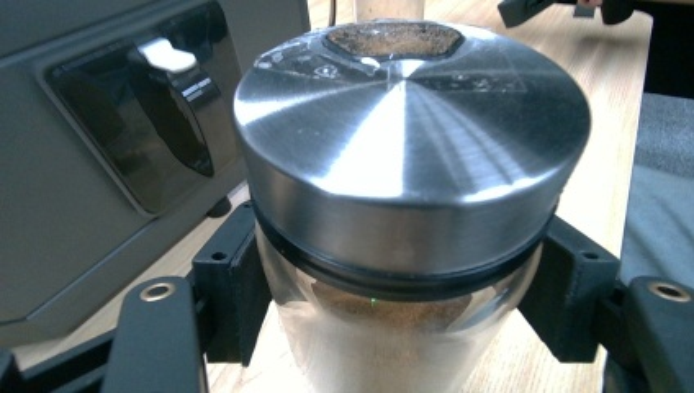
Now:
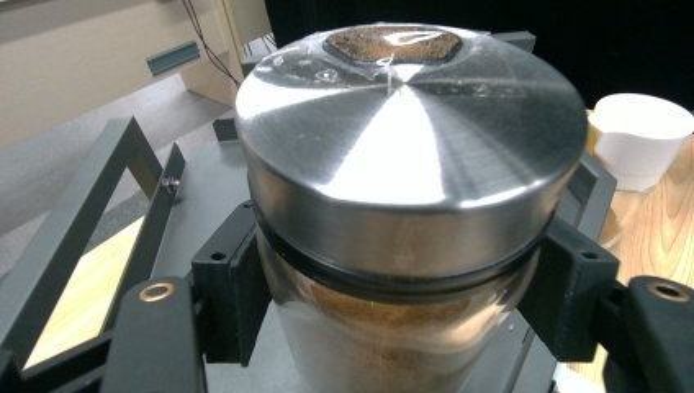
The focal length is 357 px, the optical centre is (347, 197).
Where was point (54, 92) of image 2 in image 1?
out of view
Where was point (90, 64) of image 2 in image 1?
out of view
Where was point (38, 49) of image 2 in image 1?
out of view
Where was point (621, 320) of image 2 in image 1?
on the gripper
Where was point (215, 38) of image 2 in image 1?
out of view
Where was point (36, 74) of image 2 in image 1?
out of view
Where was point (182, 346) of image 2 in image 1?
on the gripper
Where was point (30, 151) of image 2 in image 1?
out of view
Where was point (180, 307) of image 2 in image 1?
on the gripper
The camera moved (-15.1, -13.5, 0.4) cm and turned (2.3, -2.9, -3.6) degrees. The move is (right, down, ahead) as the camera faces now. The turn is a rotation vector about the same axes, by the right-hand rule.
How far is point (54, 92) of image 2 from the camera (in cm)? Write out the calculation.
Match in image 1: out of view, so can't triangulate
Depth by eye ≈ 106.2 cm
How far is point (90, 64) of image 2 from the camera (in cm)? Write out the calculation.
Match in image 1: out of view, so can't triangulate
Depth by eye ≈ 107.4 cm
